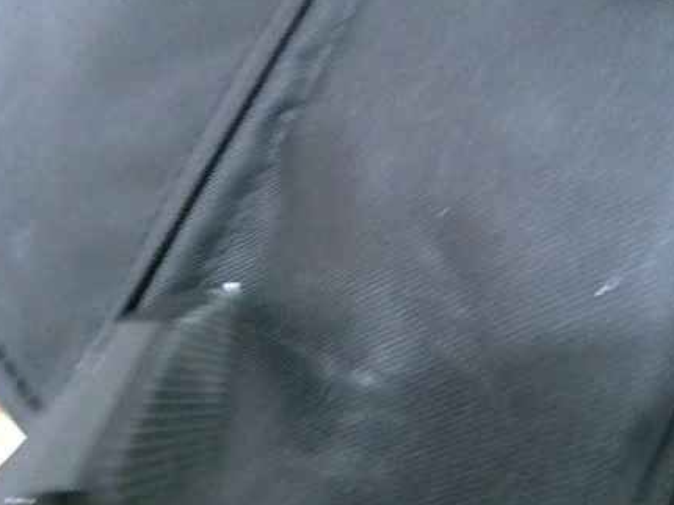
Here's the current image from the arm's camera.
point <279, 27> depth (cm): 12
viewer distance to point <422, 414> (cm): 9
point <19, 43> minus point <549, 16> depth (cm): 7
